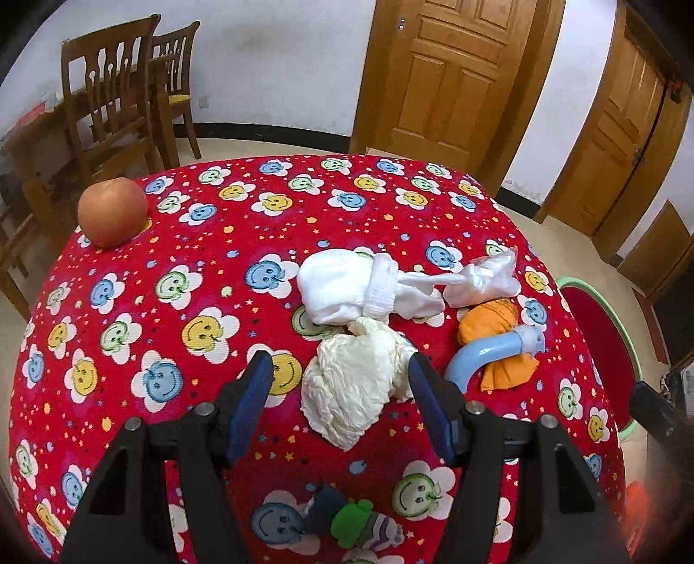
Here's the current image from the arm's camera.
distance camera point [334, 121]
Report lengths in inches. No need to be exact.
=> 55 inches
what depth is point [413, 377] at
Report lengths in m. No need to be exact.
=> 0.11 meters
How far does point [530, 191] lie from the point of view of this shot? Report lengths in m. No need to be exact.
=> 1.34 meters
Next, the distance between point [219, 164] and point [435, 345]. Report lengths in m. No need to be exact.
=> 0.31 meters
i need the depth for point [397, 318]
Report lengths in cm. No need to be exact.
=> 17 centimeters
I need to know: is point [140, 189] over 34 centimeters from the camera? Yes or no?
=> no
